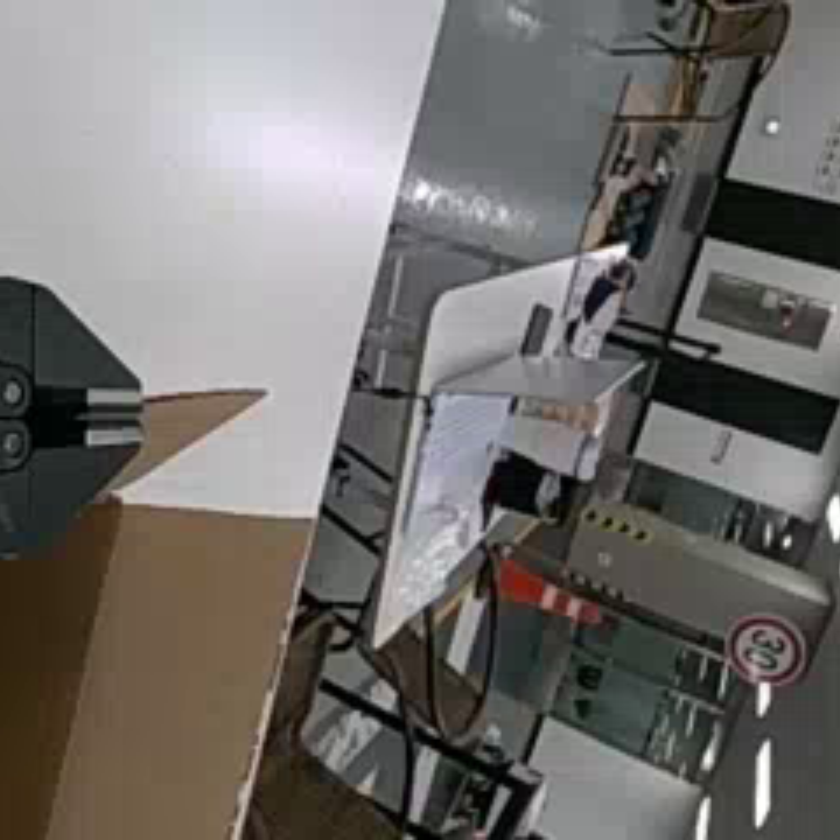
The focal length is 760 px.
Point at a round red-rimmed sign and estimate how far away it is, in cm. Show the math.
Location: (768, 649)
Edges: (729, 651), (806, 651)
Size in pixels = 806 − 729 = 77 px
Physical size ≈ 44.0 cm
Distance from the camera = focal length × physical size ÷ size in pixels = 760 × 44.0 ÷ 77 = 434.3 cm
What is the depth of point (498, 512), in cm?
164.7
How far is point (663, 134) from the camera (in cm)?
502.2
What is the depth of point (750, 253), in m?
9.56
